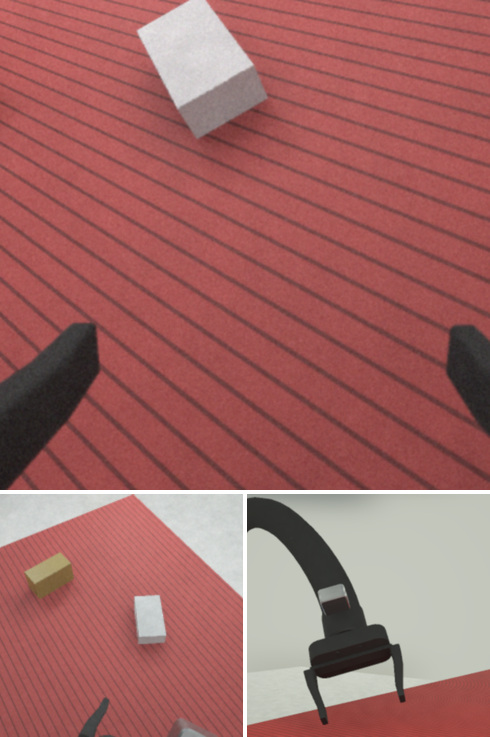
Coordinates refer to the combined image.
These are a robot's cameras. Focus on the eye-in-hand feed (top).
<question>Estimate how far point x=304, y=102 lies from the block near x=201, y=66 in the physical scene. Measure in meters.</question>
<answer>0.05 m</answer>
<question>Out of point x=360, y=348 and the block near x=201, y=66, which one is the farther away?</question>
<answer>The block near x=201, y=66</answer>
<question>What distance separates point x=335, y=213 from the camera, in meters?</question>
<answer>0.20 m</answer>
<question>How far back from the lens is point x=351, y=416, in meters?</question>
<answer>0.16 m</answer>
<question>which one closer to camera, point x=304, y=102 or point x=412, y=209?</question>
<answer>Point x=412, y=209</answer>
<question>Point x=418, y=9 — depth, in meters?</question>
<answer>0.24 m</answer>
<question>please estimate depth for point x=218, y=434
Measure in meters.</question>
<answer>0.17 m</answer>
